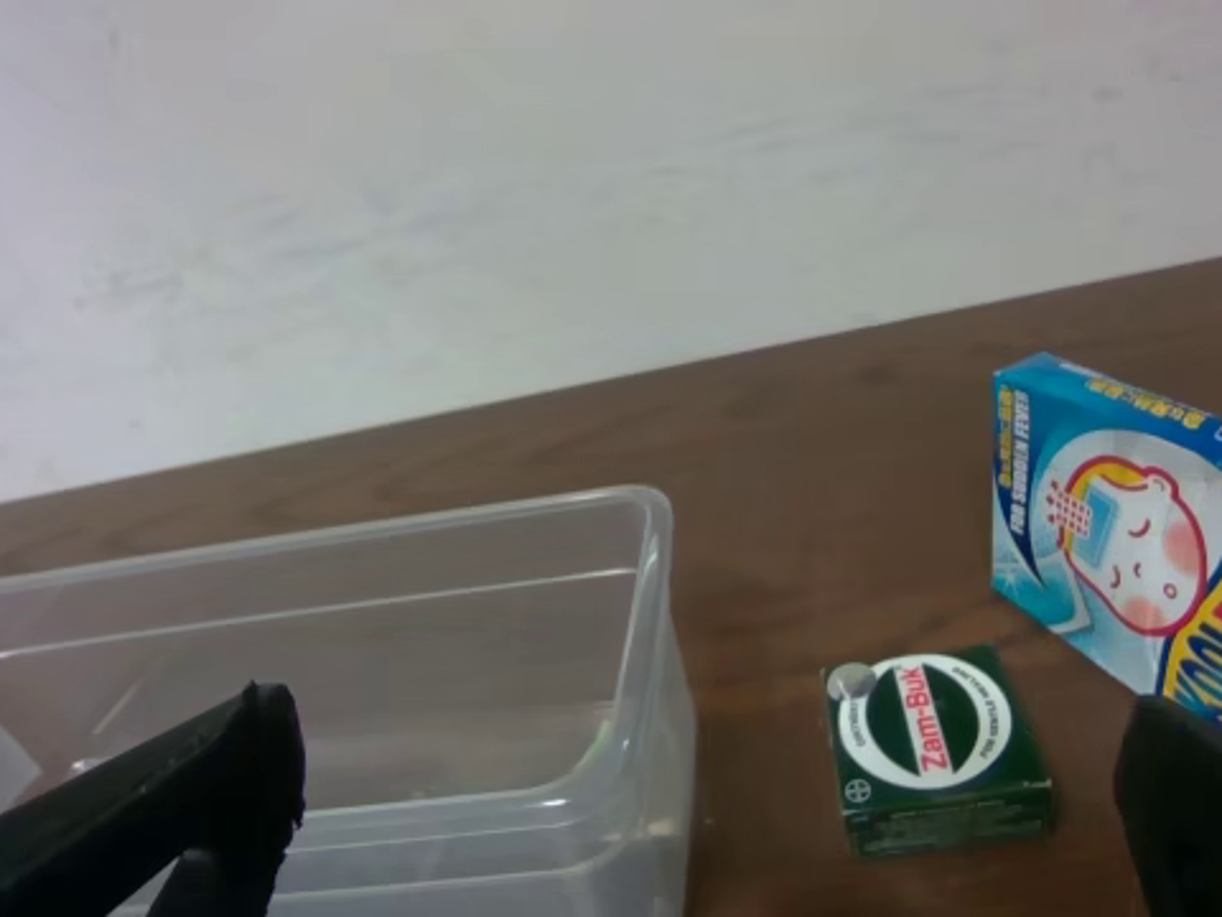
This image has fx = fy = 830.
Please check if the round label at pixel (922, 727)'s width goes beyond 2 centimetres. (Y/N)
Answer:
Y
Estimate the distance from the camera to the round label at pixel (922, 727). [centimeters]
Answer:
26.9 centimetres
